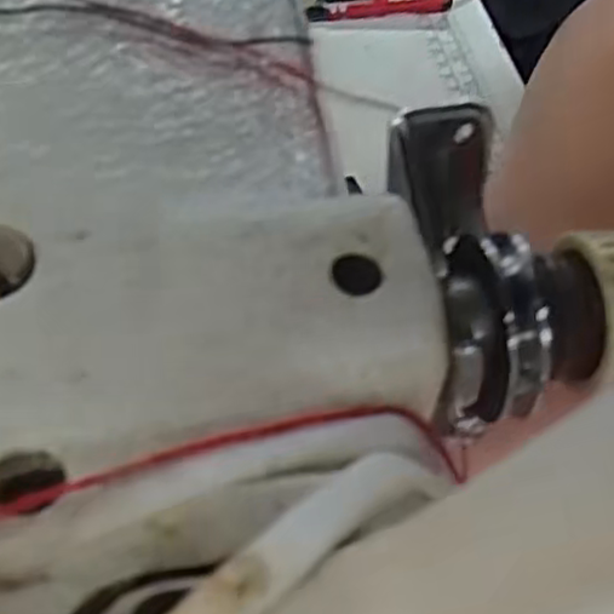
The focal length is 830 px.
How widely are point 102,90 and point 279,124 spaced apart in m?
0.093

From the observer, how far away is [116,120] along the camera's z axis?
1.483 ft

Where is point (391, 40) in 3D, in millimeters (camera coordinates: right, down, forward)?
(44, -137, 453)

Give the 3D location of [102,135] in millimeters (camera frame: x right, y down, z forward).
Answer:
(-110, -91, 455)

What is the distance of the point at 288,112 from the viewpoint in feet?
1.492

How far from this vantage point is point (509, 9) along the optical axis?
2.536ft

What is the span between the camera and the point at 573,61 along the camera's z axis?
362mm

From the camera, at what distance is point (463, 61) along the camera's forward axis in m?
0.443

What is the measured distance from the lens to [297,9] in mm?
467

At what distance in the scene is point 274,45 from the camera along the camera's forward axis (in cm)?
43.9

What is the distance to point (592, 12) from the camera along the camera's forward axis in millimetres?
367

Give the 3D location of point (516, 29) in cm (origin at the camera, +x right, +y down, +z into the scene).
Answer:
(18.3, -23.9, 76.7)

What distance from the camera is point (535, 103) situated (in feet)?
1.191
